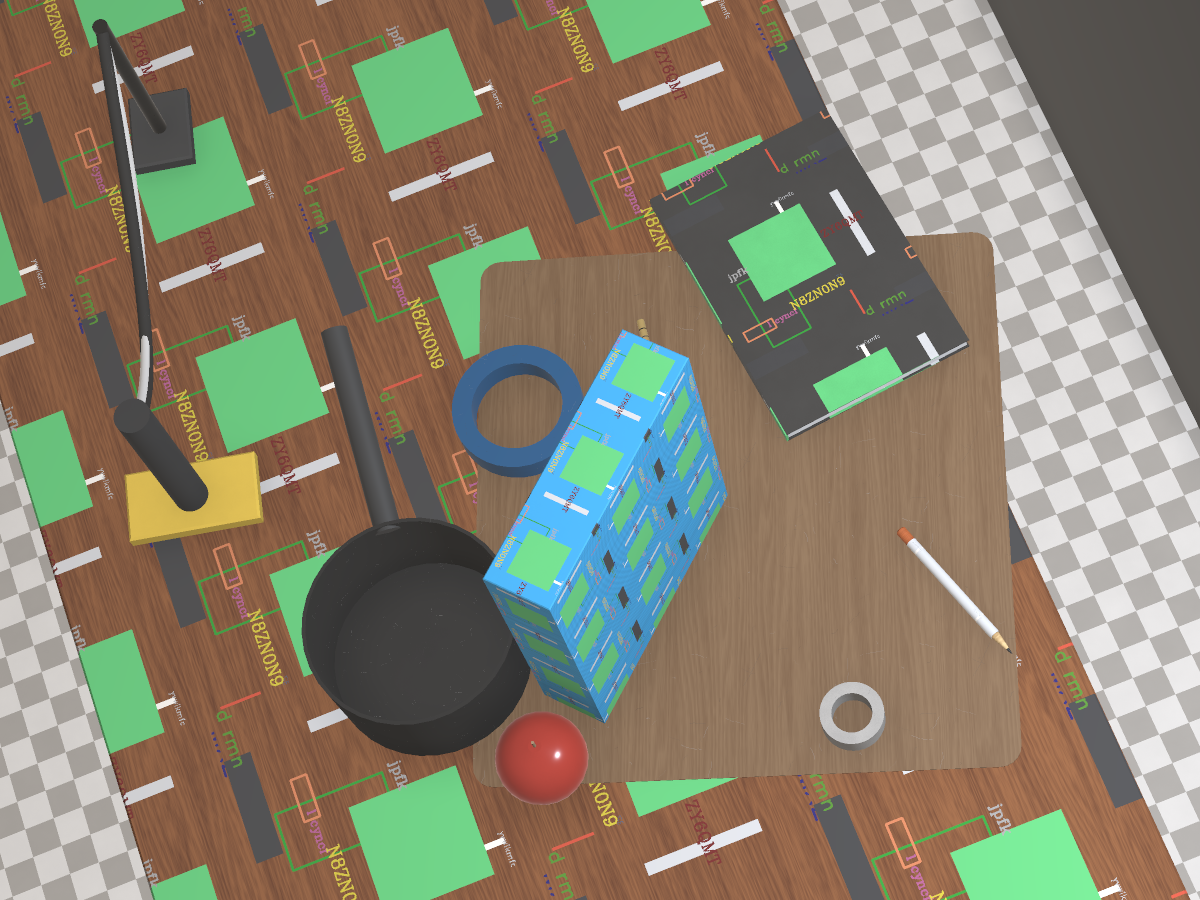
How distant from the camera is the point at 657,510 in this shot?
87.68 inches

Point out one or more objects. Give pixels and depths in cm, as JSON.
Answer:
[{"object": "box", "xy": [610, 527], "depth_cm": 213.4}]

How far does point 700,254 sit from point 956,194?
0.765 meters

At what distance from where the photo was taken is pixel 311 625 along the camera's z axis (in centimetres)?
232.1

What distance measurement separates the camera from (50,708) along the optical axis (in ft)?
10.131

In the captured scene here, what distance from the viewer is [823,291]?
2.437m

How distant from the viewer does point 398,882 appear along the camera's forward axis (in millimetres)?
2315

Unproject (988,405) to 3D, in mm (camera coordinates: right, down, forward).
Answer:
(315, -36, 2393)

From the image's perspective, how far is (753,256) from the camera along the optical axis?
2.458m

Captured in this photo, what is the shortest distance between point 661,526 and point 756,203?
14.01 inches

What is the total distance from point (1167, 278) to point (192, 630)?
106.0cm

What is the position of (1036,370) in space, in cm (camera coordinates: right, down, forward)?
(45.5, -8.3, 307.3)

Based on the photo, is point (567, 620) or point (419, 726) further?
point (419, 726)

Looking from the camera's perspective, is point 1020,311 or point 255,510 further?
point 1020,311

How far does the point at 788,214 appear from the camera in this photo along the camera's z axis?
97.18 inches

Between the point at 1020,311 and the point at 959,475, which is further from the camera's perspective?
the point at 1020,311

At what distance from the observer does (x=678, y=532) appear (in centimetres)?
230.6

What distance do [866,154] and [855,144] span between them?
0.057 ft
